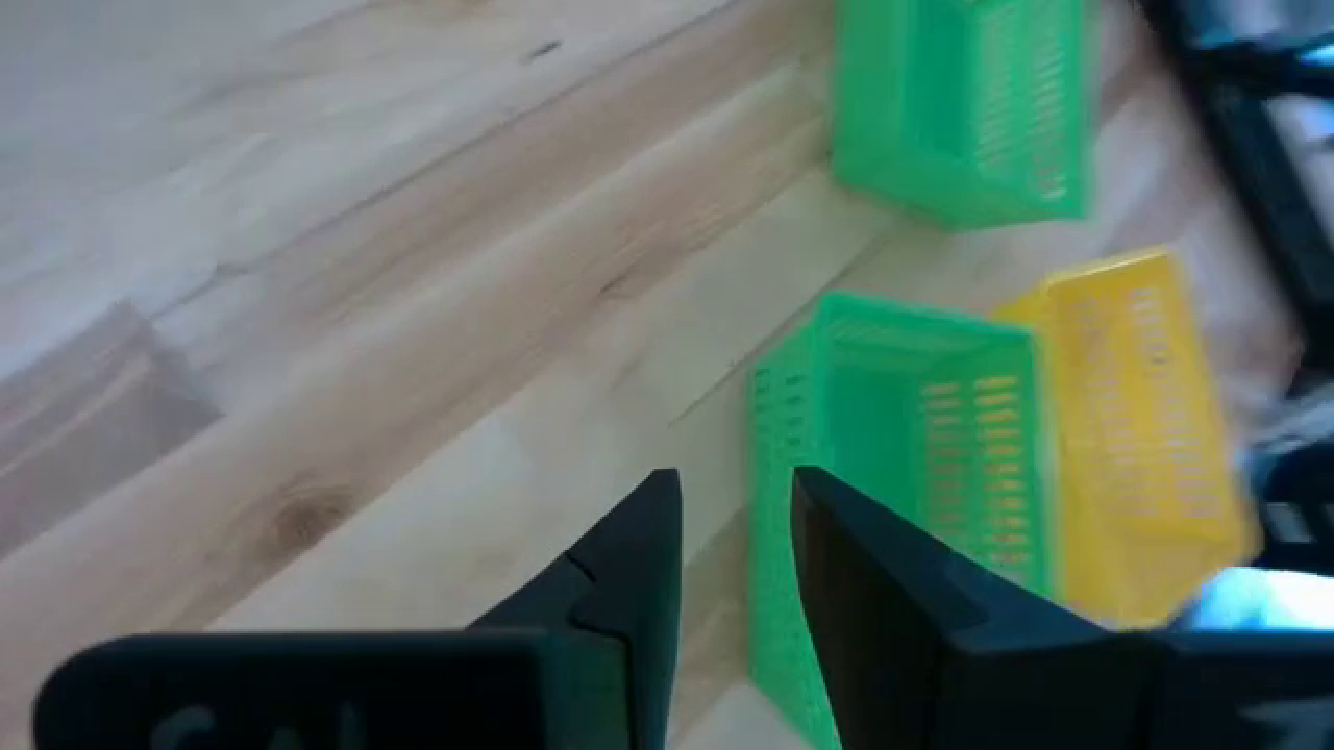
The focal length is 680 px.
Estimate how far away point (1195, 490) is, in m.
0.333
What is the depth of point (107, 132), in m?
0.183
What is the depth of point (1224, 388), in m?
0.439
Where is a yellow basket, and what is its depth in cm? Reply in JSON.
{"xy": [1155, 513], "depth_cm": 34.9}
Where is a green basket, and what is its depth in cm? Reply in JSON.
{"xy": [961, 111], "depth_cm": 35.0}
